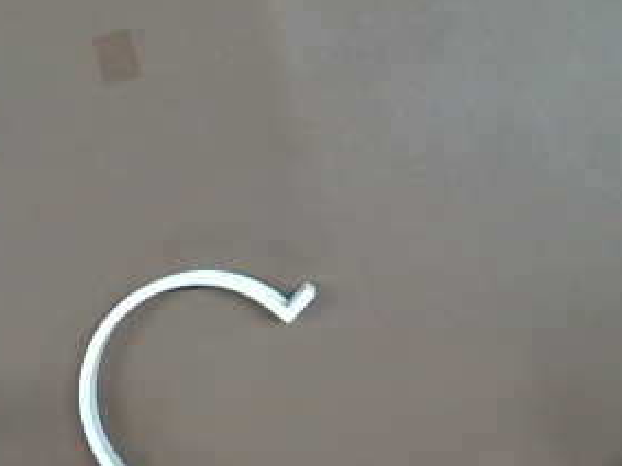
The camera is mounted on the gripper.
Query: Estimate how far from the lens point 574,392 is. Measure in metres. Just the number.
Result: 0.577
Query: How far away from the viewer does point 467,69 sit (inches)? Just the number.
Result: 22.4
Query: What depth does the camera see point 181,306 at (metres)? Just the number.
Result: 0.555
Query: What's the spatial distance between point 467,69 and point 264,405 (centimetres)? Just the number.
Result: 25.1
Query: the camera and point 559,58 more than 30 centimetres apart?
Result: yep
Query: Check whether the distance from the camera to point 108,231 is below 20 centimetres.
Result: nope
